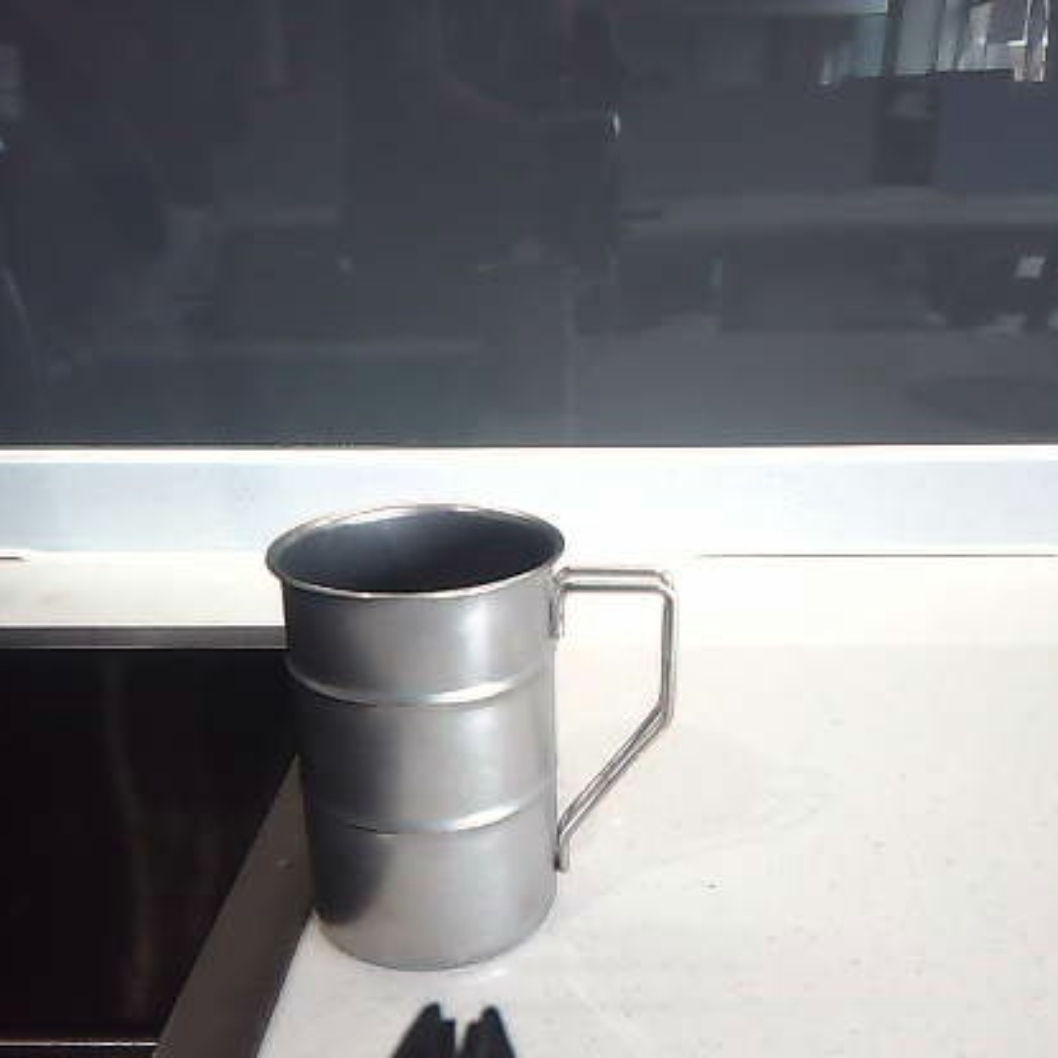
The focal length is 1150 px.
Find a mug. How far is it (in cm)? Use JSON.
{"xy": [420, 609], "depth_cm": 26.2}
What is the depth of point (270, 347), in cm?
59.7
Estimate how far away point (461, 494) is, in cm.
60.5
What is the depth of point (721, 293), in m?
0.593
